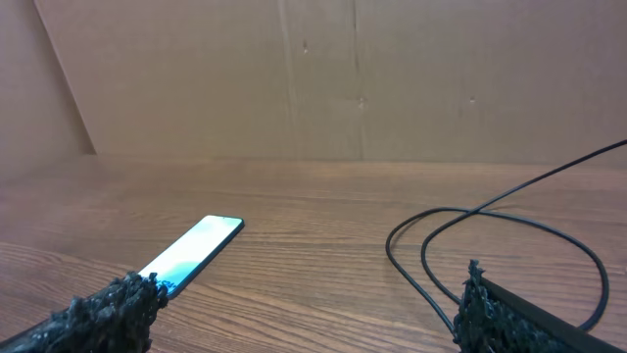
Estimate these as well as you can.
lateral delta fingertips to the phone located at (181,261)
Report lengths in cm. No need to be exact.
17 cm to the left, roughly.

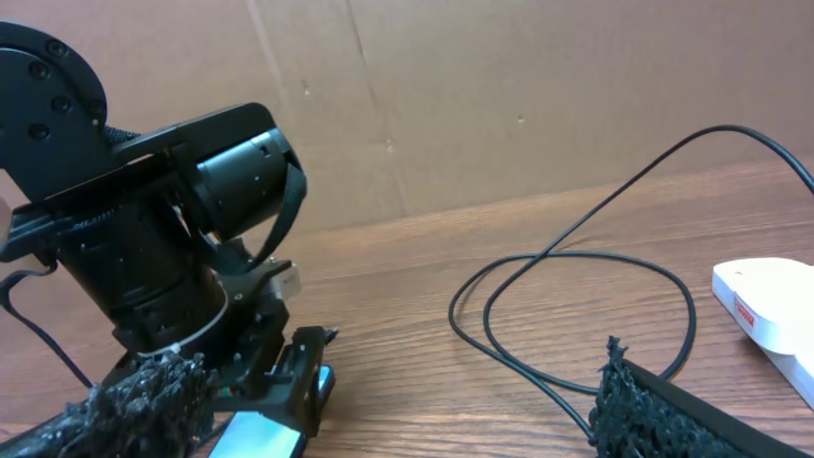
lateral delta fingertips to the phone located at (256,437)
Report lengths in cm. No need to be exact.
12 cm to the left, roughly.

